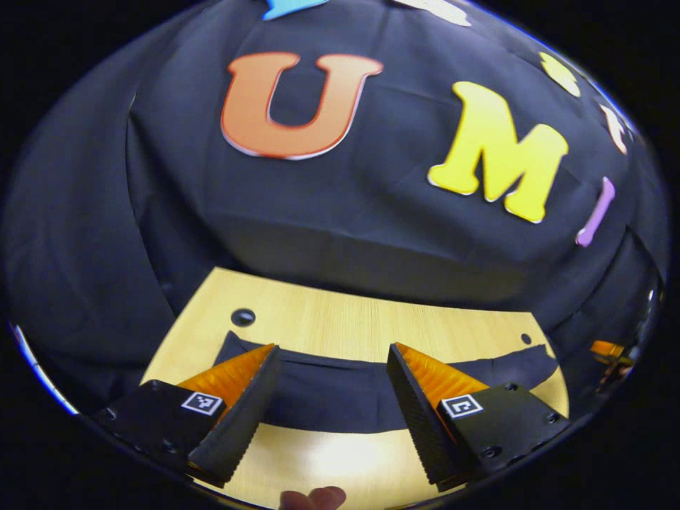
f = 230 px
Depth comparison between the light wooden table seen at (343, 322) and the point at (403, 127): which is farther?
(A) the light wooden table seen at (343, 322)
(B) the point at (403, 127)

A

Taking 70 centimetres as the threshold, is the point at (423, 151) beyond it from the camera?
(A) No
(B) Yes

A

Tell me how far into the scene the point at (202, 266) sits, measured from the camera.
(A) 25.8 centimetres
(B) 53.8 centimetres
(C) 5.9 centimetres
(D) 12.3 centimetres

B

